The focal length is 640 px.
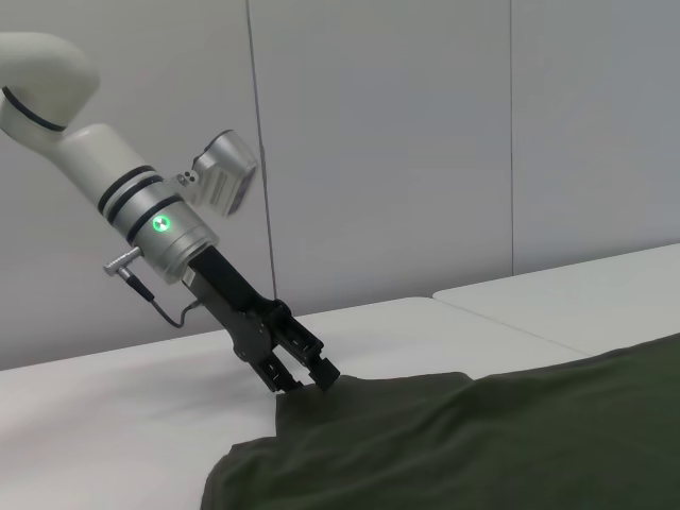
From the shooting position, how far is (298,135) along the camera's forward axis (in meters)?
0.868

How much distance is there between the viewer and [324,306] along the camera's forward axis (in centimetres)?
92.3

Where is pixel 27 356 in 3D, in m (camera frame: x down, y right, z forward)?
(0.120, -0.385, 0.784)

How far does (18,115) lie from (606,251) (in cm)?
92.8

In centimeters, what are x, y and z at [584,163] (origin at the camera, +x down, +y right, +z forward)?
(-15.3, 39.0, 106.1)

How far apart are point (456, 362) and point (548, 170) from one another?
507 millimetres

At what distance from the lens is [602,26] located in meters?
1.027

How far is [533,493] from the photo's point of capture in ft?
1.297

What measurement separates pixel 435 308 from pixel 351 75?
0.336 m

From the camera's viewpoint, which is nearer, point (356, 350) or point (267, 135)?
point (356, 350)

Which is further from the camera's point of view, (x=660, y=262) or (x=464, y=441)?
(x=660, y=262)

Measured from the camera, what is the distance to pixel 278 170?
2.843 ft

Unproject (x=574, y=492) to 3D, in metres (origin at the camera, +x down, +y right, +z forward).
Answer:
(0.143, 0.138, 0.395)

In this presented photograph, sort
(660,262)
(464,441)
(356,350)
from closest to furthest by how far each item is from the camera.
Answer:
1. (464,441)
2. (356,350)
3. (660,262)

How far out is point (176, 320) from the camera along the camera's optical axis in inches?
33.32

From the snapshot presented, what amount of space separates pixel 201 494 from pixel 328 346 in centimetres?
29.8

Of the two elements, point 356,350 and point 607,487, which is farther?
point 356,350

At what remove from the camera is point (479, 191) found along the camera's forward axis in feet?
3.265

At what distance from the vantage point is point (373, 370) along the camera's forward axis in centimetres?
64.4

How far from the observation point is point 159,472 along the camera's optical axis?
475 mm

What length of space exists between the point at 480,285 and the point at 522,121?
266 millimetres

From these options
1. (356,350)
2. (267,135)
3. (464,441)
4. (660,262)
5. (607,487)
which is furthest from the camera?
(660,262)

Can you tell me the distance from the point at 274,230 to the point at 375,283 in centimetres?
17.6
